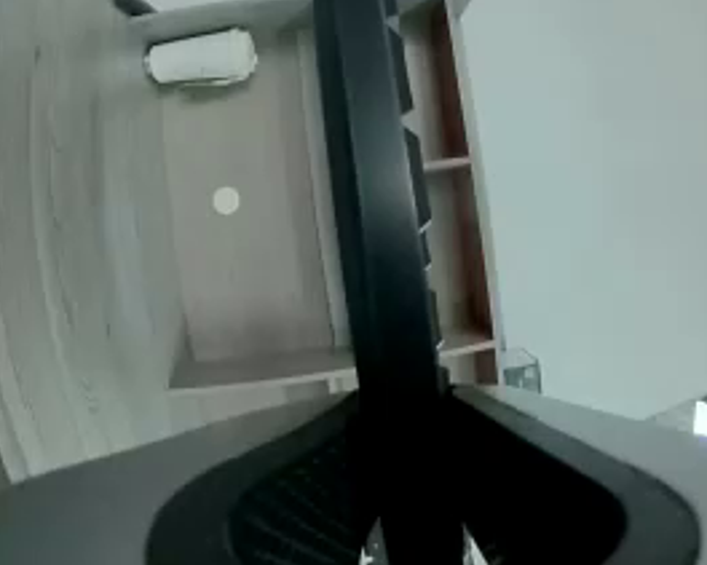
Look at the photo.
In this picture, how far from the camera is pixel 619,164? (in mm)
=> 752 mm
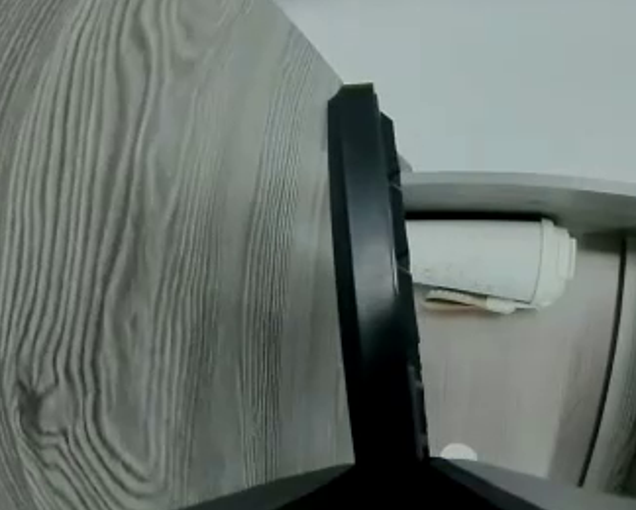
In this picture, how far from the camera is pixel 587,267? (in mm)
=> 252 mm
